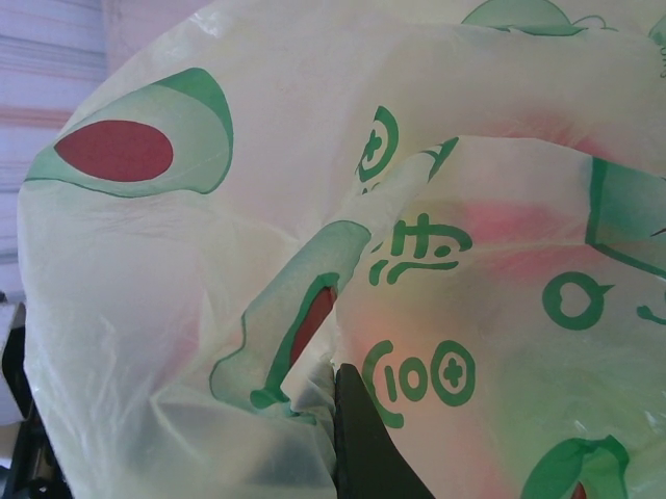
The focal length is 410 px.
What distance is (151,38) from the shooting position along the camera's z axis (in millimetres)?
513

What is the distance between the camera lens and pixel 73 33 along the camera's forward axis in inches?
26.27

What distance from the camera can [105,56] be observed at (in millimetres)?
679

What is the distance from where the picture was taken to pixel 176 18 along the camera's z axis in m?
0.45

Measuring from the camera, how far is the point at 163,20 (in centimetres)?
48.0

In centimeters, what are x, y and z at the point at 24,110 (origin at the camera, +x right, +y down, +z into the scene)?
(-48.5, -21.6, 64.3)

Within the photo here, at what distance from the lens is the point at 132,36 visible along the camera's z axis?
56.5 cm

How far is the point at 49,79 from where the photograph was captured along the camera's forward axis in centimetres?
65.6

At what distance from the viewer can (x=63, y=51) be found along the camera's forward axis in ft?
2.18

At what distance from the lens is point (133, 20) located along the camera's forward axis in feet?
1.82
